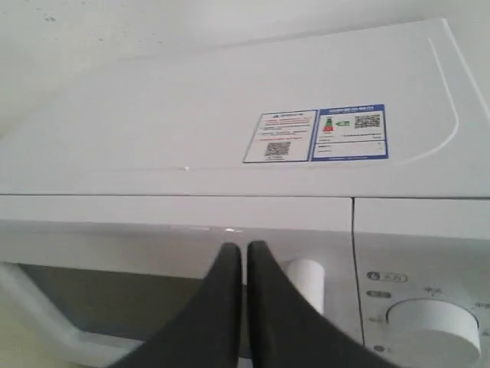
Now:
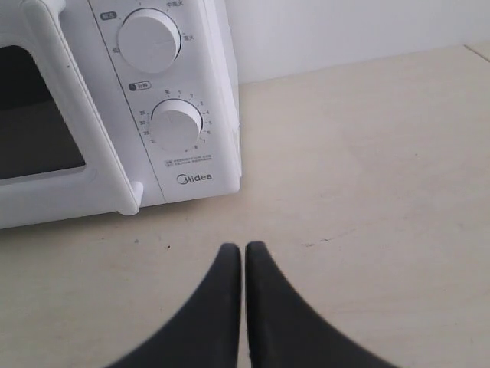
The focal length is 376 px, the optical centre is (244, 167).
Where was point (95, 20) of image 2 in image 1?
[357, 293]
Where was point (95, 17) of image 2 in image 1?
[358, 291]
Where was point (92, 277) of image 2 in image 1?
out of view
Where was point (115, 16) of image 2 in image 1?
[388, 296]
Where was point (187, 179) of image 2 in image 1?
out of view
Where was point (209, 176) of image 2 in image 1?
out of view
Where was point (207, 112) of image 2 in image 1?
out of view
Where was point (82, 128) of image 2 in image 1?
out of view
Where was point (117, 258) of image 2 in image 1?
out of view
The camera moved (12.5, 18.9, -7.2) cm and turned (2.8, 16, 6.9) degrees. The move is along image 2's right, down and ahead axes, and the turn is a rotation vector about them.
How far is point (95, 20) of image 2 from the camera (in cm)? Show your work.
In image 1: (357, 293)
Lens distortion: small
Corrected for the turn = (357, 293) rotated by (-2.8, -16, -6.9) degrees = (265, 299)
Parallax in y = 299 - 20 = 279 px
Pixels from centre = 299 - 167 = 132 px
Depth = (focal length * move down - pixels from centre * move ahead) / parallax = (376 * 18.9 - 132 * (-7.2)) / 279 = (7106.4 - (-950.4)) / 279 = 8056.8 / 279 = 28.9 cm
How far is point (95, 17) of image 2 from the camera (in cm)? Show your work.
In image 1: (358, 291)
Lens distortion: small
Corrected for the turn = (358, 291) rotated by (-2.8, -16, -6.9) degrees = (265, 297)
Parallax in y = 297 - 17 = 280 px
Pixels from centre = 297 - 167 = 130 px
Depth = (focal length * move down - pixels from centre * move ahead) / parallax = (376 * 18.9 - 130 * (-7.2)) / 280 = (7106.4 - (-936)) / 280 = 8042.4 / 280 = 28.7 cm
